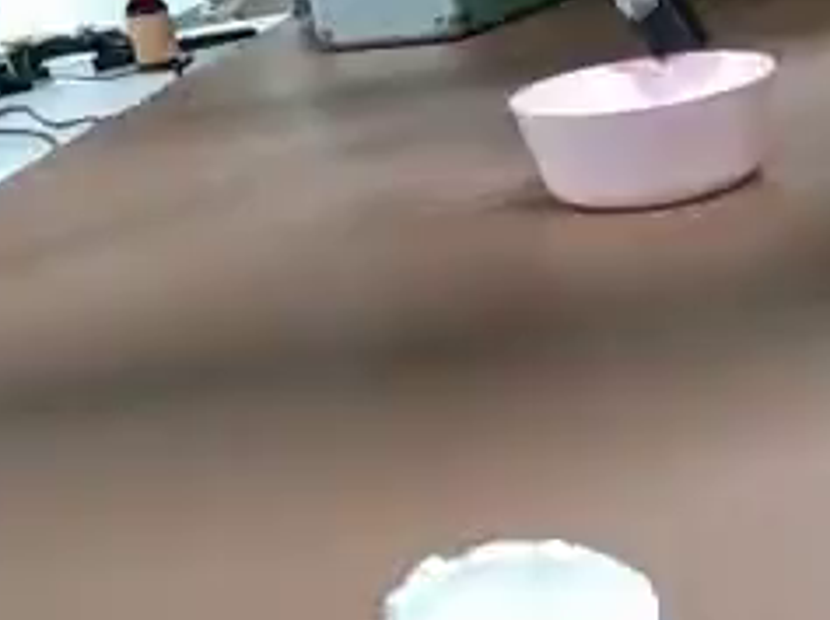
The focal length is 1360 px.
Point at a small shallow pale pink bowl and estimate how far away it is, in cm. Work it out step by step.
Pixel: (628, 134)
Edge pixels: (529, 150), (768, 116)
Span in the image = √((768 - 529)² + (150 - 116)²) = 241 px
Actual span ≈ 10.5 cm
Distance from the camera = focal length × actual span / span in the image = 1360 × 10.5 / 241 = 59.3 cm
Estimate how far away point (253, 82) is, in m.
1.150
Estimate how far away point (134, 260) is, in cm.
63.9
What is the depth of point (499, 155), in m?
0.732
